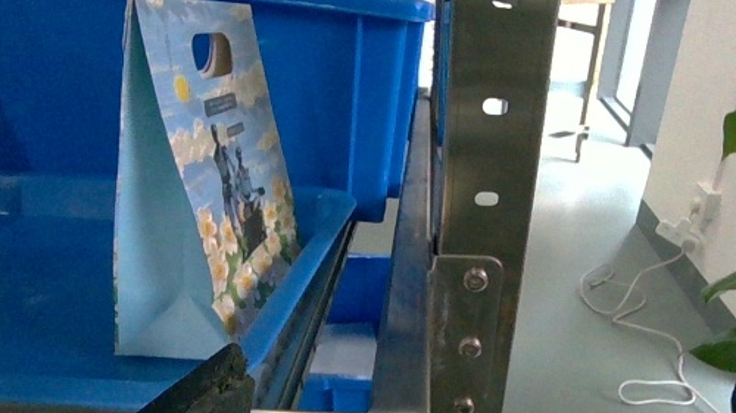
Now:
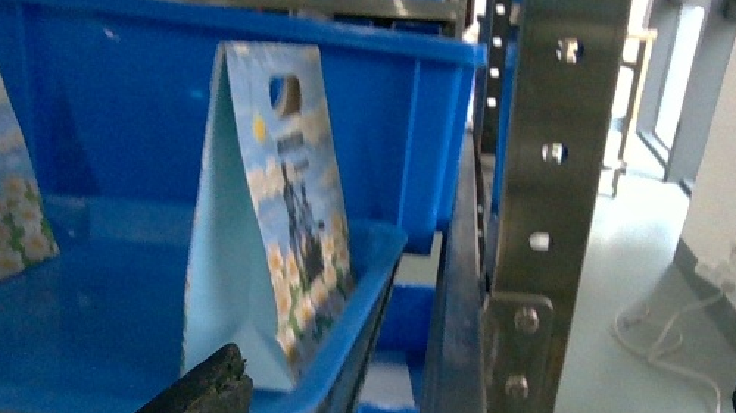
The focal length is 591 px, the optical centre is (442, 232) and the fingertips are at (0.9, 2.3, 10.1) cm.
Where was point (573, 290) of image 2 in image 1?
[521, 248]
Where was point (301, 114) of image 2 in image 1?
[232, 74]
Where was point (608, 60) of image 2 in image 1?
[545, 8]
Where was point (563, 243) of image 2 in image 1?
[509, 201]
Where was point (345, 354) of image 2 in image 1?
[287, 320]
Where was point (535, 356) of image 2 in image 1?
[486, 316]
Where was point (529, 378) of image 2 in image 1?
[481, 338]
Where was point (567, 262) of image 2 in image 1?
[514, 220]
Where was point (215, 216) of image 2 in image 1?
[139, 182]
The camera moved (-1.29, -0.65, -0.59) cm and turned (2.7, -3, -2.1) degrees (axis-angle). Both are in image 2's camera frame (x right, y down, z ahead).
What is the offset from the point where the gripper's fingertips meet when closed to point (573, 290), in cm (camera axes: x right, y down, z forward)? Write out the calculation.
Match in image 1: (521, 248)
Lens distortion: small
Corrected for the turn = (521, 248) rotated by (-2.7, 3, 2.1) degrees = (552, 280)
Parallax in x = 552 − 573 = -21 px
Pixels from centre = 552 − 442 = 110 px
Depth = (focal length × move right − pixels from centre × move ahead) ÷ parallax = (591 × (-1.29) − 110 × (-0.59)) ÷ (-21) = (-762.39 − (-64.9)) ÷ (-21) = -697.49 ÷ (-21) = 33.2 cm
Right of the camera = (x − centre x) × depth ÷ focal length = (573 − 442) × 33.2 ÷ 591 = 7.4 cm
Down from the camera = (y − centre y) × depth ÷ focal length = (290 − 232) × 33.2 ÷ 591 = 3.3 cm
Offset = (right, down, depth) − fingertips = (7.4, 3.3, 33.2) − (0.9, 2.3, 10.1) = (6.5, 1.0, 23.1) cm
Is that point where the fingertips would close? no
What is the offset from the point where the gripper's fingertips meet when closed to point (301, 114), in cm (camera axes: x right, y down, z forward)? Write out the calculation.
Match in image 1: (232, 74)
Lens distortion: small
Corrected for the turn = (232, 74) rotated by (-2.7, 3, 2.1) degrees = (274, 99)
Parallax in x = 274 − 301 = -27 px
Pixels from centre = 274 − 442 = -168 px
Depth = (focal length × move right − pixels from centre × move ahead) ÷ parallax = (591 × (-1.29) − (-168) × (-0.59)) ÷ (-27) = (-762.39 − 99.12) ÷ (-27) = -861.51 ÷ (-27) = 31.9 cm
Right of the camera = (x − centre x) × depth ÷ focal length = (301 − 442) × 31.9 ÷ 591 = -7.6 cm
Down from the camera = (y − centre y) × depth ÷ focal length = (114 − 232) × 31.9 ÷ 591 = -6.4 cm
Offset = (right, down, depth) − fingertips = (-7.6, -6.4, 31.9) − (0.9, 2.3, 10.1) = (-8.5, -8.7, 21.8) cm
Is that point where the fingertips would close? no
